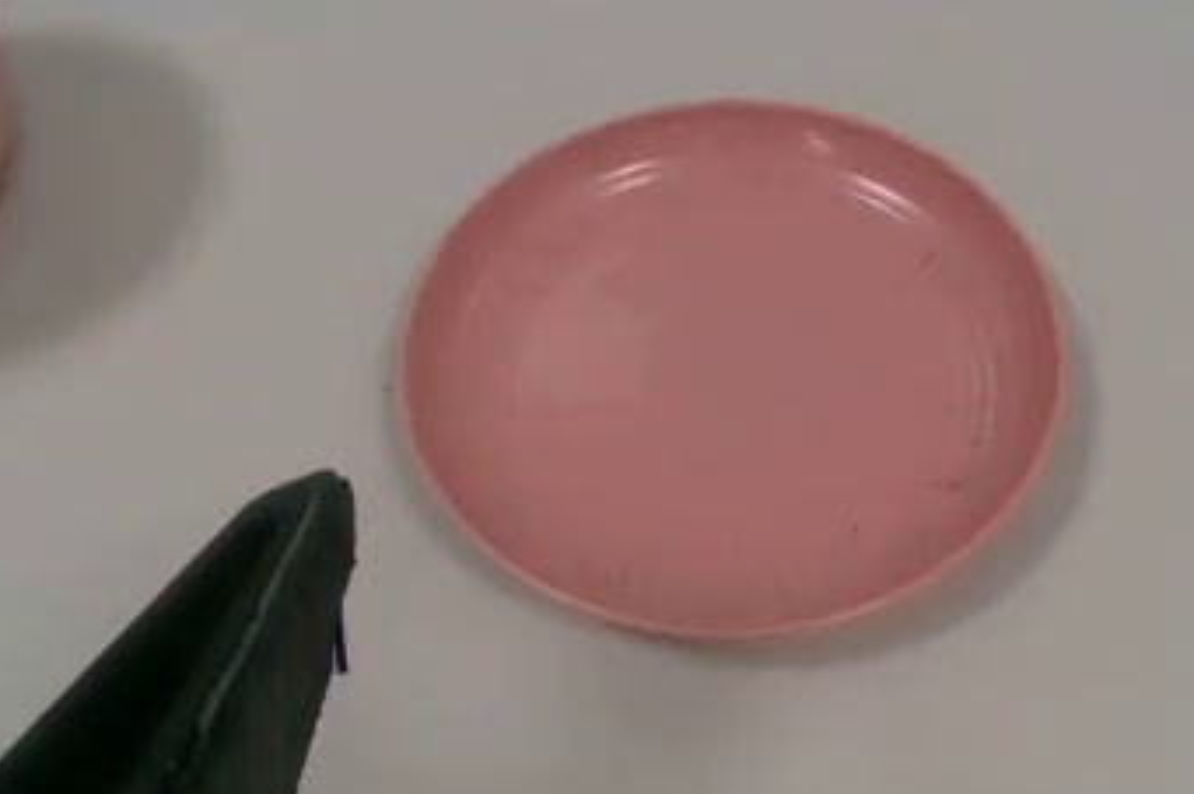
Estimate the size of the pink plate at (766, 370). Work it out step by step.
Actual size ~ 18.4 cm
Edge pixels: (397, 370), (1059, 370)
Size in the image = 1059 - 397 = 662 px
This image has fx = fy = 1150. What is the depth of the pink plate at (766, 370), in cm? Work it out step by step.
Depth = focal length * actual size / size in the image = 1150 * 18.4 / 662 = 32.0 cm
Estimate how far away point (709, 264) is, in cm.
35.9
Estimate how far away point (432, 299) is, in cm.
33.0
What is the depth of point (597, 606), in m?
0.296
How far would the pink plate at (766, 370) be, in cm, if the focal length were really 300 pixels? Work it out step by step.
Depth = focal length * actual size / size in the image = 300 * 18.4 / 662 = 8.3 cm
